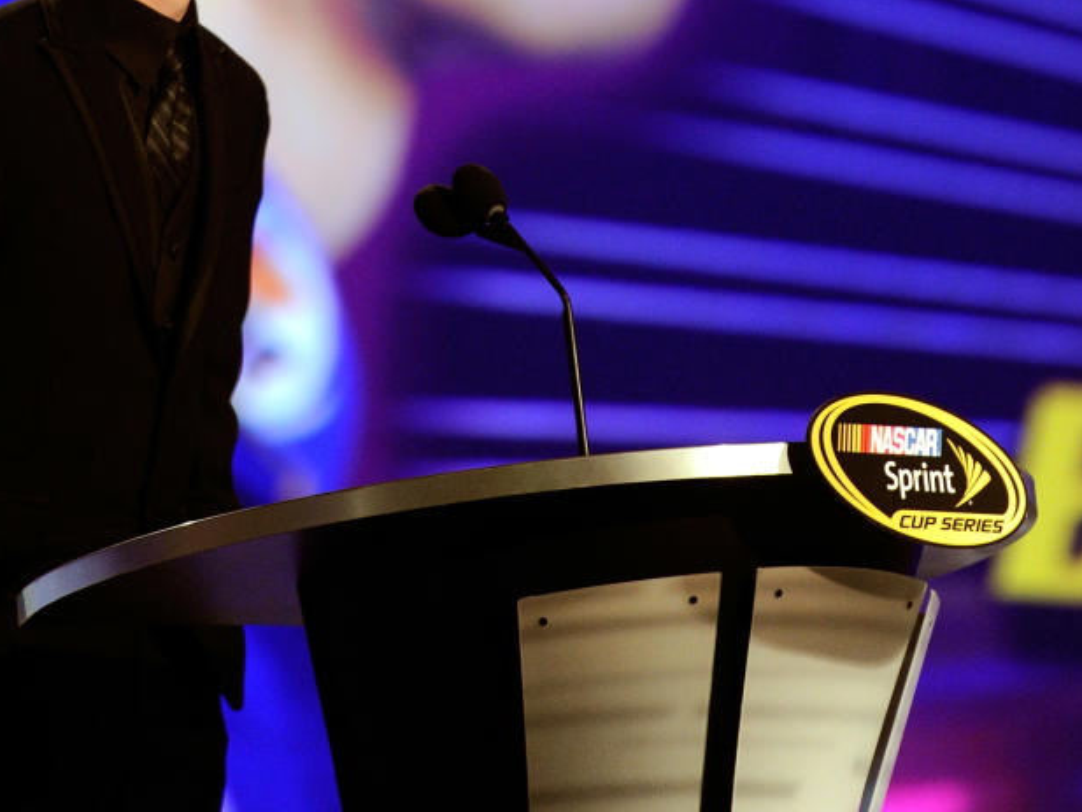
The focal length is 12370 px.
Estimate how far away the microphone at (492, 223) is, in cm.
1259.9
